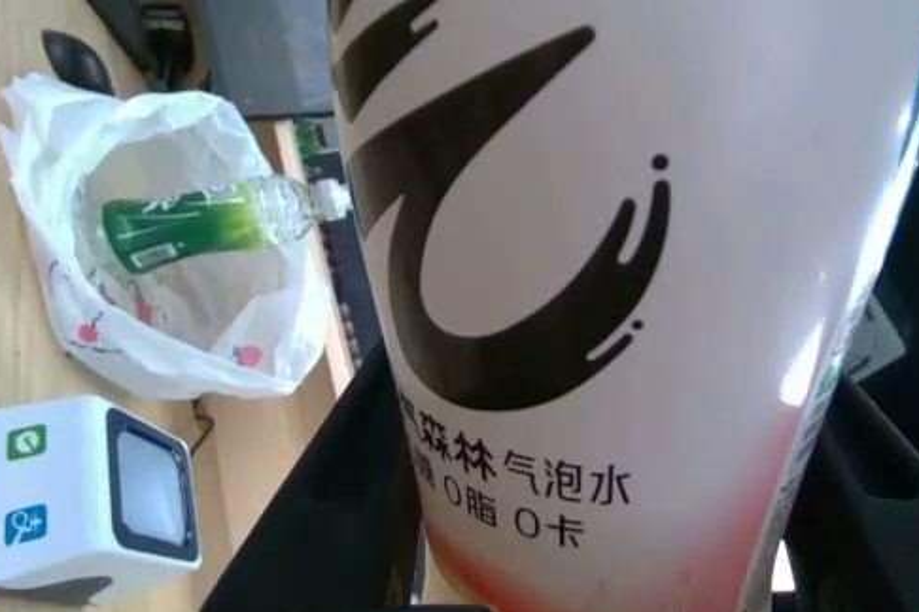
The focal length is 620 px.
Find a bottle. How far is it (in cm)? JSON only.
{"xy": [244, 216], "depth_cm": 56.3}
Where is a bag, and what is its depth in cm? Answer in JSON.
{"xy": [203, 327], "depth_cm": 65.8}
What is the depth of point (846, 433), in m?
0.090
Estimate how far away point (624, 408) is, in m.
0.064
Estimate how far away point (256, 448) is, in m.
0.740
